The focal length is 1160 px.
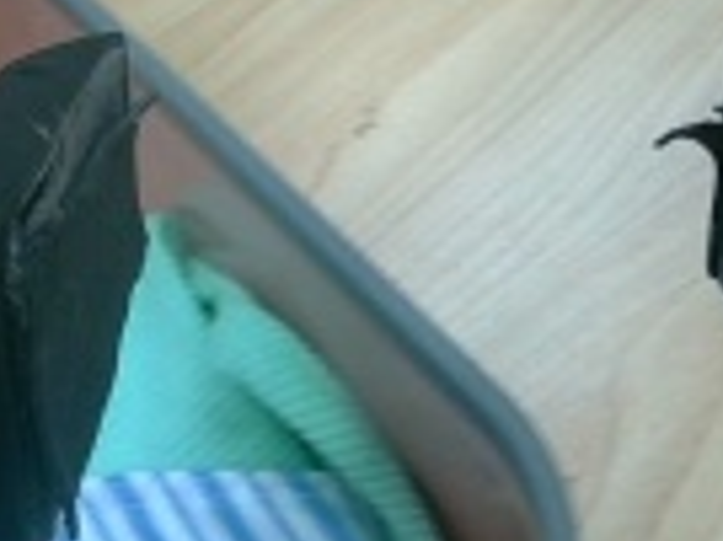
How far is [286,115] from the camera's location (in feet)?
1.062

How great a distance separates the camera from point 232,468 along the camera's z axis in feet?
0.801

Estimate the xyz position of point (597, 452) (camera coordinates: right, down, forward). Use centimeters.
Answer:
(5.2, 3.9, 26.3)

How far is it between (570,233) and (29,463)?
224mm

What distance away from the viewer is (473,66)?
323mm

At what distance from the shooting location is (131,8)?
35.4 centimetres

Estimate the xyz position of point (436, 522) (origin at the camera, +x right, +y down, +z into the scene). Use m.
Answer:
(0.014, 0.047, 0.227)

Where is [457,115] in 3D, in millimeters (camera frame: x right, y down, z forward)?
(26, -43, 315)

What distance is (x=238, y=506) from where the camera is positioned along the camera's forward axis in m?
0.238

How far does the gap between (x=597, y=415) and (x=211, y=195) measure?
102mm

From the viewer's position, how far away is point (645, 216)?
29.1 cm

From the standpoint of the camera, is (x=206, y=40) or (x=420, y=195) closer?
(x=420, y=195)

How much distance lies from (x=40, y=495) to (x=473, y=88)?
251 mm

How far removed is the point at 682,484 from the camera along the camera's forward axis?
0.257 metres

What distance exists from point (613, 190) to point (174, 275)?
4.47 inches

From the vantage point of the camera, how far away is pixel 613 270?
28.5 centimetres

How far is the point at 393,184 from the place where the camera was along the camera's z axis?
307mm

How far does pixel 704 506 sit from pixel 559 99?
114 millimetres

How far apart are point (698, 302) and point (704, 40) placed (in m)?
0.081
